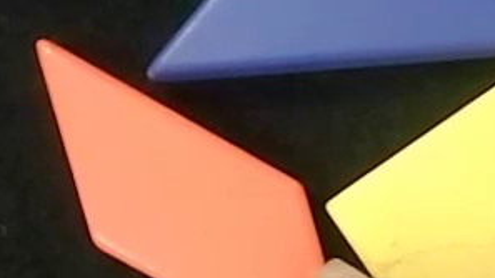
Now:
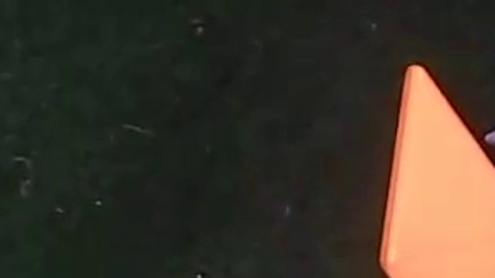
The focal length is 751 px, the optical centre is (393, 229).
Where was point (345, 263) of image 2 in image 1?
[84, 254]
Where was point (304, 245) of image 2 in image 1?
[37, 254]
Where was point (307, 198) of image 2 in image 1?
[20, 209]
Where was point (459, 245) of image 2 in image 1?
[163, 194]
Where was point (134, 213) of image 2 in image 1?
out of view
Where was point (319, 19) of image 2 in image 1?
out of view
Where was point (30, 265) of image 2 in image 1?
out of view
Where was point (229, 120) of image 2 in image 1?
out of view
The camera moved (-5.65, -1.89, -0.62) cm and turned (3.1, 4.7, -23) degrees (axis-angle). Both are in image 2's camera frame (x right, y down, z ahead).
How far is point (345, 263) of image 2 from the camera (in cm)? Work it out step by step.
In image 1: (84, 254)
Lens distortion: small
With the camera's turn undone = (84, 254) rotated by (-3.1, -4.7, 23) degrees = (19, 155)
Parallax in x = 19 − 345 = -326 px
Pixels from centre = 19 − 393 = -374 px
Depth = (focal length × move right − pixels from centre × move ahead) / parallax = (751 × (-5.65) − (-374) × (-0.62)) / (-326) = (-4243.15 − 231.88) / (-326) = -4475.03 / (-326) = 13.7 cm
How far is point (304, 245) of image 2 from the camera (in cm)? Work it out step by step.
In image 1: (37, 254)
Lens distortion: small
With the camera's turn undone = (37, 254) rotated by (-3.1, -4.7, 23) degrees = (-28, 136)
Parallax in x = -28 − 304 = -332 px
Pixels from centre = -28 − 393 = -421 px
Depth = (focal length × move right − pixels from centre × move ahead) / parallax = (751 × (-5.65) − (-421) × (-0.62)) / (-332) = (-4243.15 − 261.02) / (-332) = -4504.17 / (-332) = 13.6 cm
